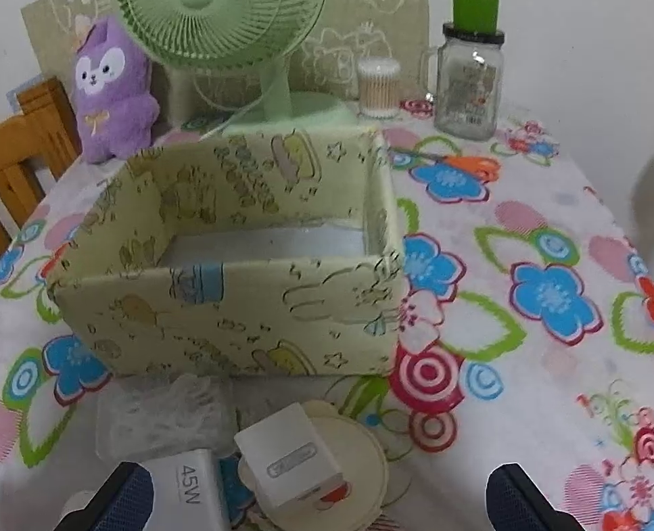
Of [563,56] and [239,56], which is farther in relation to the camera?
[563,56]

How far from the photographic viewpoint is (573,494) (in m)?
0.18

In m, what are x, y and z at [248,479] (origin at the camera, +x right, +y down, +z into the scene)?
(-0.043, 0.114, 0.200)

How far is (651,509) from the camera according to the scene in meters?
0.16

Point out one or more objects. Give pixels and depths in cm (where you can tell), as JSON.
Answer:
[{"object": "cotton swab tub", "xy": [380, 87], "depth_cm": 50.4}, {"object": "glass jar", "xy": [471, 77]}, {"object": "white cube adapter", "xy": [289, 463], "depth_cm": 18.2}, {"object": "purple plush", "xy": [113, 90], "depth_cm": 47.5}]

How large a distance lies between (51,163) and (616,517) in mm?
843

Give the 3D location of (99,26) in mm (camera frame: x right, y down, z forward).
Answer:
(-315, -366, 465)

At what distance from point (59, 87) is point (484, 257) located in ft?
2.17

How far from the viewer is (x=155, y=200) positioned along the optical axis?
324 millimetres

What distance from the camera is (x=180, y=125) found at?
0.59 metres

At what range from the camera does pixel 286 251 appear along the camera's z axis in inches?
13.07

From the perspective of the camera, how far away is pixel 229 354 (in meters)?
0.23

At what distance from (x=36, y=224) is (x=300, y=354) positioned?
436 mm

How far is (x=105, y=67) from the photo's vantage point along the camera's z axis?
1.527ft

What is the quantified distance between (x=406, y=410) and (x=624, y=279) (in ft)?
0.79

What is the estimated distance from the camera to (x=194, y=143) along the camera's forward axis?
0.30m

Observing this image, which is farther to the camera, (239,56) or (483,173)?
(483,173)

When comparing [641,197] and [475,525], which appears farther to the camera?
[641,197]
